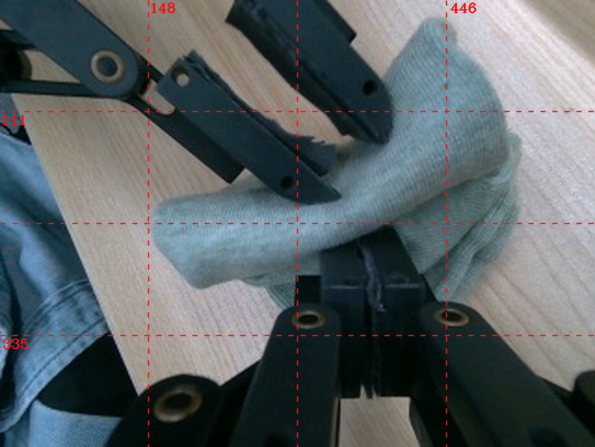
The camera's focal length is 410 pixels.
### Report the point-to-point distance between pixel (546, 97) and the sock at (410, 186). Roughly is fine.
8 cm

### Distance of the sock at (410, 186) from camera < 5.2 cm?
nope

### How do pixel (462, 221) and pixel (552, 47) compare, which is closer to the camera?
pixel (462, 221)

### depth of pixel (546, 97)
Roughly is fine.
12 cm

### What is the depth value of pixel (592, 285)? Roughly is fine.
10 cm

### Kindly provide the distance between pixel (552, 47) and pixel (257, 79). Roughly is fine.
10 cm

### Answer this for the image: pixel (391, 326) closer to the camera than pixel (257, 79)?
yep

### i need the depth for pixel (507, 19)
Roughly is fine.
13 cm

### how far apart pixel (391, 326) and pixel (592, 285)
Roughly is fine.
7 cm

